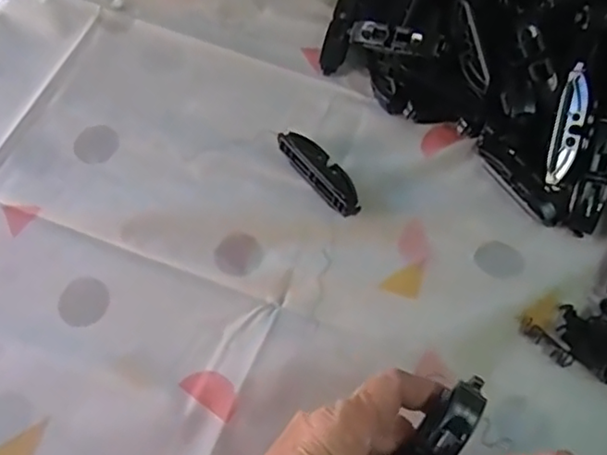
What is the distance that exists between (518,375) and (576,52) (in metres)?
0.217

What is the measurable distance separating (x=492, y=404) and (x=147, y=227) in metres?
0.250

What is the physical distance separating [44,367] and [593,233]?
1.200ft

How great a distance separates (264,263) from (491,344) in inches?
6.09

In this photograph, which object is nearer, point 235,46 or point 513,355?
point 513,355

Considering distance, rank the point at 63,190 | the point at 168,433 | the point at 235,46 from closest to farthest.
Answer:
1. the point at 168,433
2. the point at 63,190
3. the point at 235,46

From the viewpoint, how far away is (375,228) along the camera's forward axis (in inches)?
16.59

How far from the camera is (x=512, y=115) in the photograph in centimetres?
42.0

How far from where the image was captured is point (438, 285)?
40.4 cm

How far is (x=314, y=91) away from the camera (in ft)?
1.572

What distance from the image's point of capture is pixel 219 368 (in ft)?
1.254

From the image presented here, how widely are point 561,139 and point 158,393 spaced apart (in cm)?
30.4

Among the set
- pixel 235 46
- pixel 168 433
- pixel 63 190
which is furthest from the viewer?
pixel 235 46

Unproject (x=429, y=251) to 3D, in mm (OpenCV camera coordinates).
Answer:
(84, 16, 415)

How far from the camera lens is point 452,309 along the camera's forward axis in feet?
1.302

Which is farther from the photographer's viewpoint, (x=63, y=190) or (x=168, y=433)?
(x=63, y=190)

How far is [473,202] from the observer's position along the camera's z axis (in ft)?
1.431

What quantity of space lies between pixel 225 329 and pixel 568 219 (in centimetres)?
24.0

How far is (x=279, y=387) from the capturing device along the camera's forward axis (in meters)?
0.373

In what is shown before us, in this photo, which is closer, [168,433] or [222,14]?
[168,433]

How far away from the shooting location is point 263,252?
1.375ft

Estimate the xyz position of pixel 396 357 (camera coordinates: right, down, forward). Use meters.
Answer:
(0.057, 0.080, 0.383)

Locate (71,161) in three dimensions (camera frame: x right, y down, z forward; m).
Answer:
(-0.164, -0.047, 0.444)
